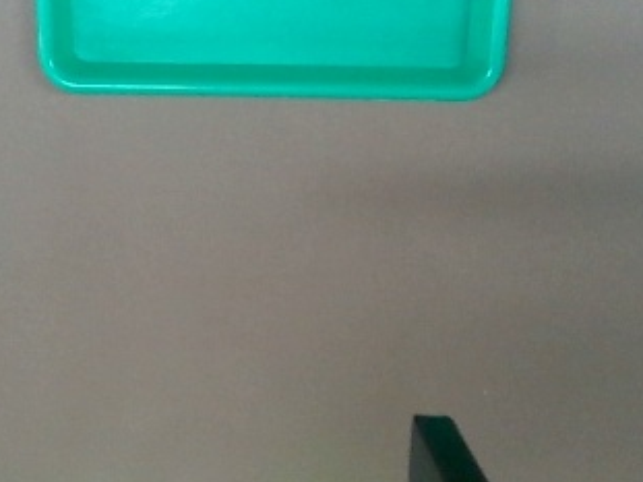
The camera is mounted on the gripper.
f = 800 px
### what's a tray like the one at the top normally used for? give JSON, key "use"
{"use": "holding or carrying small items"}

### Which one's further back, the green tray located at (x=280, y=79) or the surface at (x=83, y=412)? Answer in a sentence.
As for the green tray located at (x=280, y=79) and the surface at (x=83, y=412), the farther away is the surface at (x=83, y=412).

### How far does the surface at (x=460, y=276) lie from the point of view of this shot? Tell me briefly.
The surface at (x=460, y=276) sits 26.3 inches from the camera.

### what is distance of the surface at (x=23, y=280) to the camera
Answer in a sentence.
The estimated depth of the surface at (x=23, y=280) from the camera is 25.5 inches.

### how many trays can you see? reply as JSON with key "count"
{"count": 1}

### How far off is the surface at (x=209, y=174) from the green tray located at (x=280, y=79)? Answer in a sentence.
The green tray located at (x=280, y=79) and the surface at (x=209, y=174) are 3.8 inches apart.

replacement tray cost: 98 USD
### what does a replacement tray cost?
98 USD

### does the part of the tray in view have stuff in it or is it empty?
looks empty

